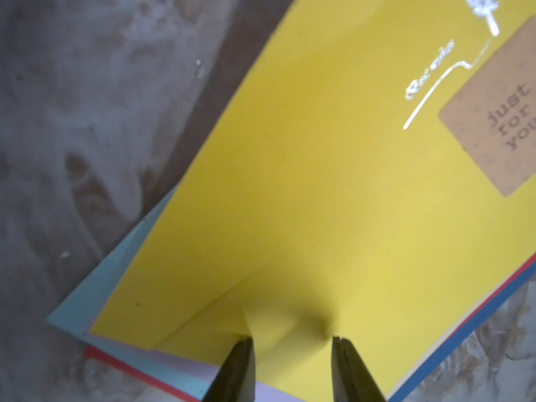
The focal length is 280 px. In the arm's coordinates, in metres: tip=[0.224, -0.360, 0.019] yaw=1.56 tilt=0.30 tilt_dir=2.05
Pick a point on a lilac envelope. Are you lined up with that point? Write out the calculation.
Lilac envelope: at (288, 400)
Going straight down, the gripper lands at: (293, 352)
Offset right in the image ≈ -0.002 m
Offset up in the image ≈ -0.022 m
Image right, in the arm's axes = (cos(yaw), sin(yaw)) = (cos(1.56), sin(1.56)) = (0.011, 1.000)
Image up, in the arm's axes = (-sin(yaw), cos(yaw)) = (-1.000, 0.011)
Move = offset right · image right + offset up · image up = -0.002 · (0.011, 1.000) + (-0.022) · (-1.000, 0.011) = (0.022, -0.002) m
Target = tip + move = (0.224, -0.360) + (0.022, -0.002) = (0.246, -0.362) m
Length of the move = √(0.022² + (-0.002)²) = 0.022 m
Lined up (within 0.02 m)? 0.022 ≥ 0.02, so no
